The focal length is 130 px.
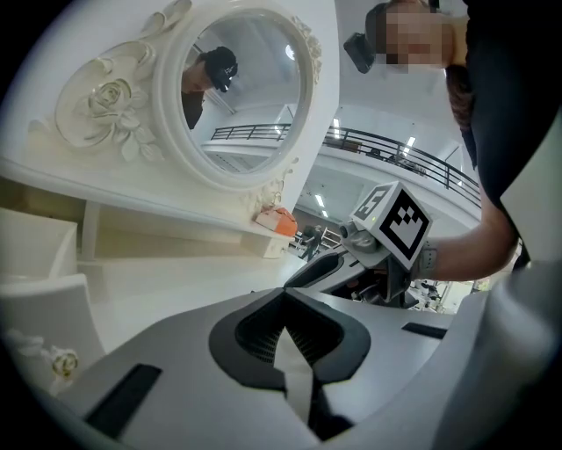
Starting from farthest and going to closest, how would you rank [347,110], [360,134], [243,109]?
[243,109]
[347,110]
[360,134]

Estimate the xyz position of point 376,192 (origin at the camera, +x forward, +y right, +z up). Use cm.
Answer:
(14.5, 11.9, 4.1)

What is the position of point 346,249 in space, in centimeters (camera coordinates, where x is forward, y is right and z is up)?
(16.5, 8.6, -3.3)

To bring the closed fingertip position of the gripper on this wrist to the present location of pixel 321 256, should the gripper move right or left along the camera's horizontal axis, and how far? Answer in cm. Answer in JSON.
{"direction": "right", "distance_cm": 4.9}

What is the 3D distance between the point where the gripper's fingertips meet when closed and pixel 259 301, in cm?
3.7

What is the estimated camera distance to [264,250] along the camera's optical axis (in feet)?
1.341

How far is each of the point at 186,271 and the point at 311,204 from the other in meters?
4.621

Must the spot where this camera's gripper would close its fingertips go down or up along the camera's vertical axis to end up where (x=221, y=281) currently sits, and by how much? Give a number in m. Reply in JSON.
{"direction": "down", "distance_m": 0.042}

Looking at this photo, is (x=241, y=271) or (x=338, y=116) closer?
(x=241, y=271)

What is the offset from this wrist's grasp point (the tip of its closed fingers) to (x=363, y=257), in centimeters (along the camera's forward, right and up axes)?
(1.6, 7.8, 1.8)

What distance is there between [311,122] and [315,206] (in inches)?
162.63

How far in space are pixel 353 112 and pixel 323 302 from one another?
501.5 centimetres

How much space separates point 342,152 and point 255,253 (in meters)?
2.996

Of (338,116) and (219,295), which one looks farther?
(338,116)

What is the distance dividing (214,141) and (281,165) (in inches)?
237.30

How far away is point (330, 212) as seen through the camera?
4518mm

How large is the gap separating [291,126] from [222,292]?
2.038 ft

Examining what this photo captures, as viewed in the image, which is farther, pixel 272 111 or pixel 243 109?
pixel 243 109

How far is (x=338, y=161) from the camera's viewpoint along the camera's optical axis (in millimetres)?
2583

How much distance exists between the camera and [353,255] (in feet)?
0.469

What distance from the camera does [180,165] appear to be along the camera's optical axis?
0.204 meters

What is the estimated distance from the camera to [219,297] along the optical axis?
161 mm

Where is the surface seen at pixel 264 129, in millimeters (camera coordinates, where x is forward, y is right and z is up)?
(3752, -559, 3080)

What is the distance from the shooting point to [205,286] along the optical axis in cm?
16.9

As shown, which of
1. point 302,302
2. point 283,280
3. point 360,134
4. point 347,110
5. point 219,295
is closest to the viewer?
point 302,302

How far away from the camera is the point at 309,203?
4591 millimetres

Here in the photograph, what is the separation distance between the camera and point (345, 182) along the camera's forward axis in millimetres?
3080
